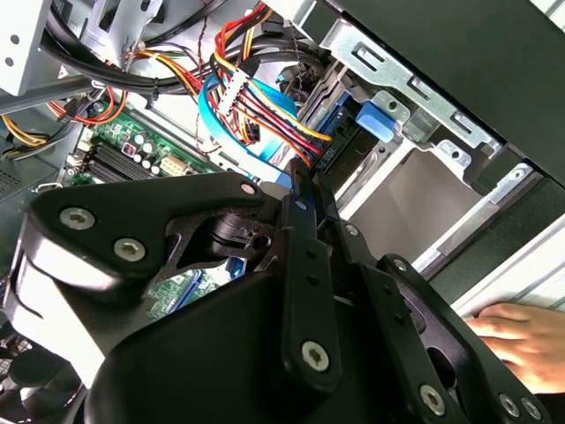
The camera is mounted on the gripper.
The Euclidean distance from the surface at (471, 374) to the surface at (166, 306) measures 35.9 cm.
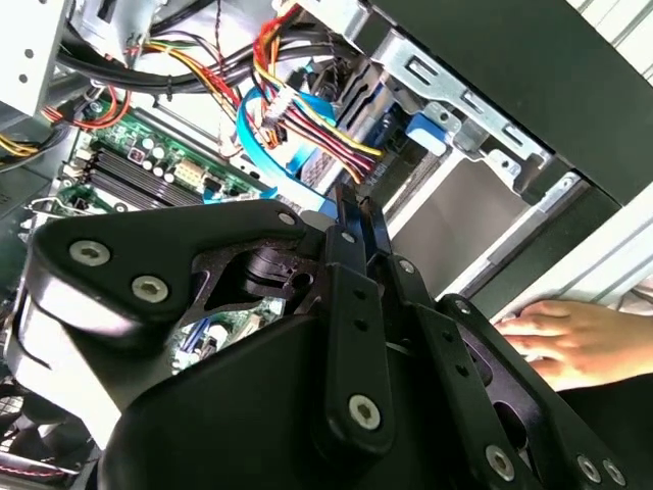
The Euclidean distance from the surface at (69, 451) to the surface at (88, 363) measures 33.4 cm.
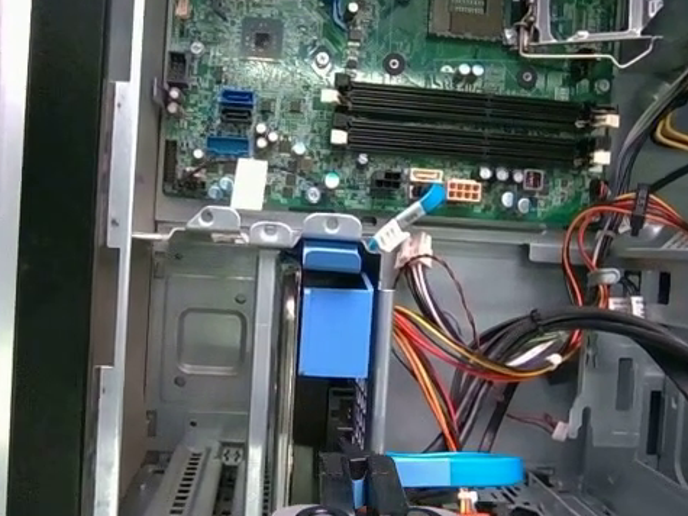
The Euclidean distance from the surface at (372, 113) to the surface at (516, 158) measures 8.1 cm.
